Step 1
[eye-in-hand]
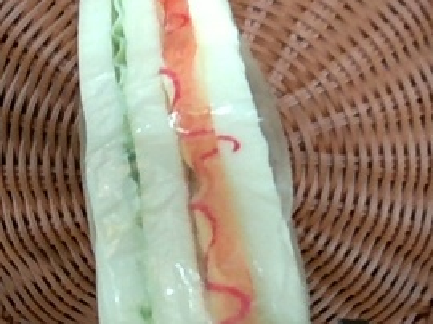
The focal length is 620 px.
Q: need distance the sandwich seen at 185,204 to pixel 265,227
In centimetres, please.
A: 2 centimeters
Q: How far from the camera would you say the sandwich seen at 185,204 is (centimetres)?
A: 16 centimeters
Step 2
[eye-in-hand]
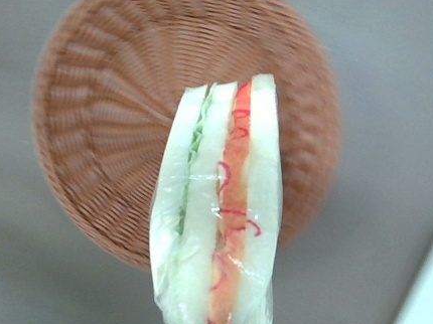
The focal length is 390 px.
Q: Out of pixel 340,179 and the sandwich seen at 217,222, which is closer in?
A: the sandwich seen at 217,222
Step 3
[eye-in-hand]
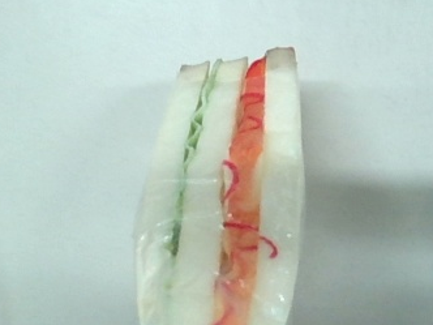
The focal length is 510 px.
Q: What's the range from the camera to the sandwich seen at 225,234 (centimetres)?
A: 14 centimeters
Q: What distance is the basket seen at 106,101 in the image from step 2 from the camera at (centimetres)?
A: 42 centimeters
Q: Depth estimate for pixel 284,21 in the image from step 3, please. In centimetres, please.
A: 25 centimeters
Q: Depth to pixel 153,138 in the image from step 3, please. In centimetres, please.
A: 27 centimeters
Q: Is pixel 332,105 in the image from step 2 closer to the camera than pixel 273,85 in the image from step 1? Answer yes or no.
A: no
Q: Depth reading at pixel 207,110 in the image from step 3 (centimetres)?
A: 18 centimeters
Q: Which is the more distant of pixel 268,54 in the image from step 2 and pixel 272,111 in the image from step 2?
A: pixel 268,54 in the image from step 2
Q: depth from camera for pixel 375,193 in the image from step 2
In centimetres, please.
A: 41 centimeters
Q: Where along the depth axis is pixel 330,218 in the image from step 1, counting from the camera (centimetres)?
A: 25 centimeters
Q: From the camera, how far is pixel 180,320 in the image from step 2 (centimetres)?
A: 13 centimeters
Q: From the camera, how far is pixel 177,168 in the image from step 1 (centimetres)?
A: 16 centimeters
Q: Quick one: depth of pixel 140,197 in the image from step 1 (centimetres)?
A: 16 centimeters
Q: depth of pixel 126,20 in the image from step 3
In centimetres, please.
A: 26 centimeters
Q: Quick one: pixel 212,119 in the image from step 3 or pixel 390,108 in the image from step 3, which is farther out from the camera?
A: pixel 390,108 in the image from step 3
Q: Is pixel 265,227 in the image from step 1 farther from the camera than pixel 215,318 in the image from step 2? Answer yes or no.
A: yes
